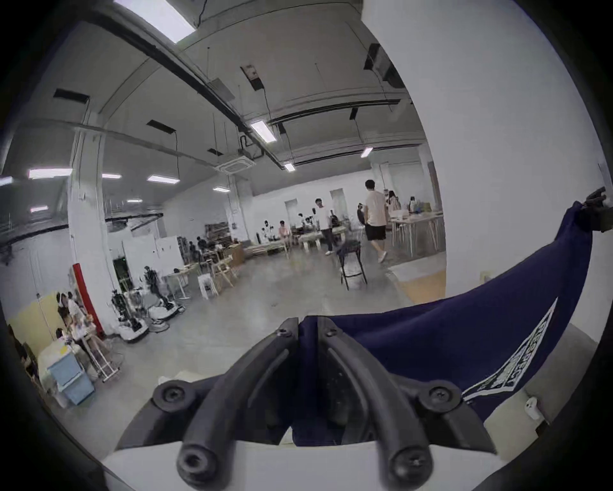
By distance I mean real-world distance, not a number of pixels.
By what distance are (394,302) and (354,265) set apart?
0.95 meters

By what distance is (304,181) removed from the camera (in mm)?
6863

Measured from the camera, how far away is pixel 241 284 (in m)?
4.34

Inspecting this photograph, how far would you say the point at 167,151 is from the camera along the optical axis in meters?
3.74

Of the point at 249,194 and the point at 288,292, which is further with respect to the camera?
the point at 249,194

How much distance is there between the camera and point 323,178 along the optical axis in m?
6.76

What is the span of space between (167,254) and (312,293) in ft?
14.07

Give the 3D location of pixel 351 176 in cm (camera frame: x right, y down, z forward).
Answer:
(173.5, -270.8, 660.6)

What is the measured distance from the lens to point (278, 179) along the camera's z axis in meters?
6.94

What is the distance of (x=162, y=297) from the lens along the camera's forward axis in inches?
114.14

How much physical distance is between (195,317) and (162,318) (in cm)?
79.6

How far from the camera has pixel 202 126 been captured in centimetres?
445.7

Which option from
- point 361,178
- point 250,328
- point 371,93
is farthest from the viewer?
point 361,178

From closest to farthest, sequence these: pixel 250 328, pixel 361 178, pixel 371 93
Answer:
pixel 250 328 → pixel 371 93 → pixel 361 178

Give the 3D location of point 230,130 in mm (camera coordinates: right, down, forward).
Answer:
(-2646, -3990, 5091)

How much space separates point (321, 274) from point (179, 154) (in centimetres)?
553.7

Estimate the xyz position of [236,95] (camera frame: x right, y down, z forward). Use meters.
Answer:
(-1.967, -4.239, 3.696)

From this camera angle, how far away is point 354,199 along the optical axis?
21.595 ft

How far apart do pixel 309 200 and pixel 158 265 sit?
18.144ft

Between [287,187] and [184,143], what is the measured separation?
437.1 centimetres

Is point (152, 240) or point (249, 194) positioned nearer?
point (152, 240)

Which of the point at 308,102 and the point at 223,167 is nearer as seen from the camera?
the point at 308,102

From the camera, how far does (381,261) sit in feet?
12.31
